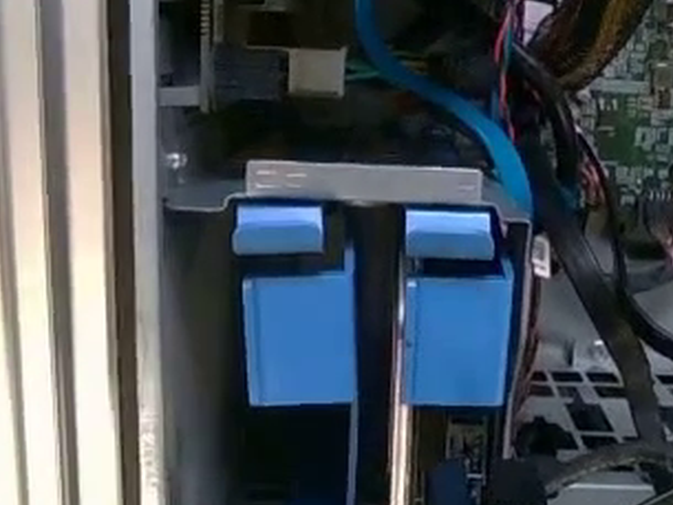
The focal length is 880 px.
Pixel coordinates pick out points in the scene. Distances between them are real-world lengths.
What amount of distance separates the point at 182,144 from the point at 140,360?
1.72 inches

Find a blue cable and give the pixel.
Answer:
(369,20)

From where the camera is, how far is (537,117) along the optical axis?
0.719ft

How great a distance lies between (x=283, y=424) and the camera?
0.30 metres

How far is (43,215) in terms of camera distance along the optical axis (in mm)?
332

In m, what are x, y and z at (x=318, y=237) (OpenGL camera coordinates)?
(-0.003, 0.003, -0.162)

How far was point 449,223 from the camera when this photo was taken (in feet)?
0.53

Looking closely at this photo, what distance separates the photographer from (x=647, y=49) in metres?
0.28

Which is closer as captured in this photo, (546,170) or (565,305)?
(546,170)

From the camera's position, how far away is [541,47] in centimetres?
22.6

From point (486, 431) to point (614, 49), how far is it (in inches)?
4.22

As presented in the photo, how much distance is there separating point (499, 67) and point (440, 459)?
0.09 m

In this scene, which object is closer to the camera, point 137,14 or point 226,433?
point 137,14

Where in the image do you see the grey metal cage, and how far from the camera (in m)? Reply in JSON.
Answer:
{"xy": [362, 184], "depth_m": 0.163}

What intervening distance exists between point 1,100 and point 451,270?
0.717ft

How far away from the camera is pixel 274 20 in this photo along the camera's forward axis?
0.21m

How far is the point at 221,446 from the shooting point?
0.24 metres

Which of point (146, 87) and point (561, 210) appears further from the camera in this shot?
point (561, 210)

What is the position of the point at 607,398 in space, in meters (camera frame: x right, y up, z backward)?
(0.093, -0.050, -0.293)
